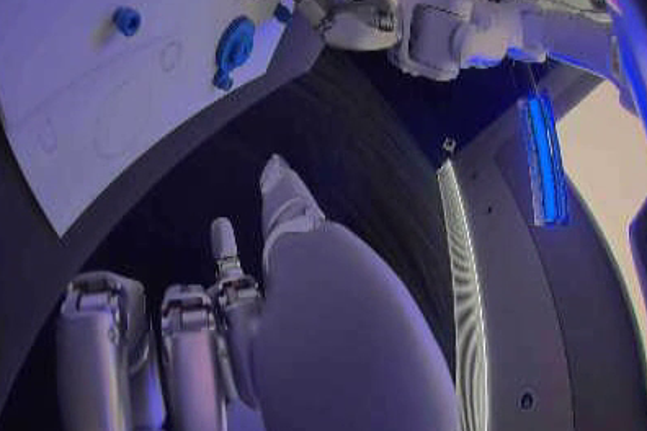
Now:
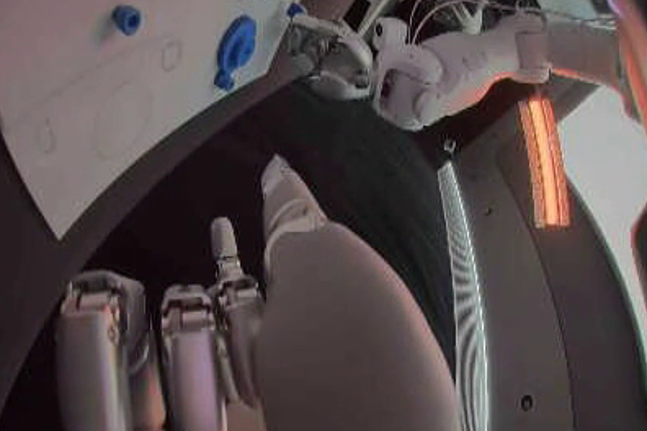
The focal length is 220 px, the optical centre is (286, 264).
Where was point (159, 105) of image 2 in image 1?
[159, 105]
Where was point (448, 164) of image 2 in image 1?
[448, 163]
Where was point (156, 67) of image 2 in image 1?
[155, 67]
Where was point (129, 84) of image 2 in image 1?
[130, 83]
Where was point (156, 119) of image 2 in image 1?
[155, 119]
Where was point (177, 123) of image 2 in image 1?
[176, 123]
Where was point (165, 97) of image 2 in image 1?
[165, 96]
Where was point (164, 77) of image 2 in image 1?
[163, 77]
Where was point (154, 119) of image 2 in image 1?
[154, 119]
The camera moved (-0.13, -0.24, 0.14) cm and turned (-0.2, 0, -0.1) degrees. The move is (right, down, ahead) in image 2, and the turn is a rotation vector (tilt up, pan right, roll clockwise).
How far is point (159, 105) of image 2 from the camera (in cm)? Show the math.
Same point in image 1: (159, 105)
Lens distortion: too large to triangulate
Depth ≈ 17.4 cm
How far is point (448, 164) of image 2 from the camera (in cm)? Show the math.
Same point in image 1: (448, 163)
Lens distortion: too large to triangulate
Depth ≈ 236.1 cm
